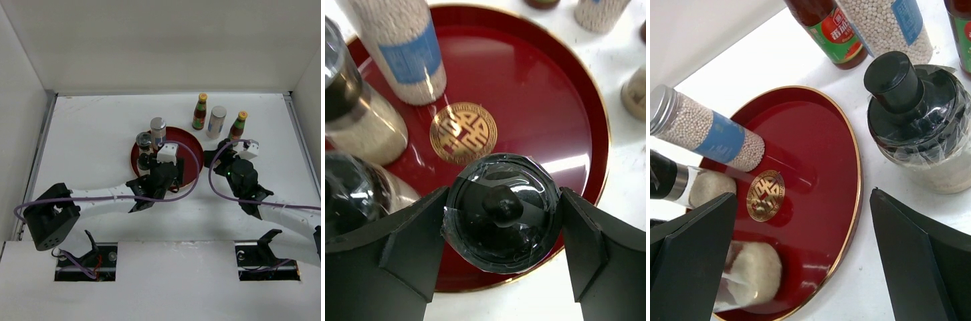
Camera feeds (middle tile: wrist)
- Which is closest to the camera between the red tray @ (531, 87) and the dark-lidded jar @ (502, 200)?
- The dark-lidded jar.
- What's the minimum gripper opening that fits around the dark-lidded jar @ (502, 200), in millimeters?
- 60 millimetres.
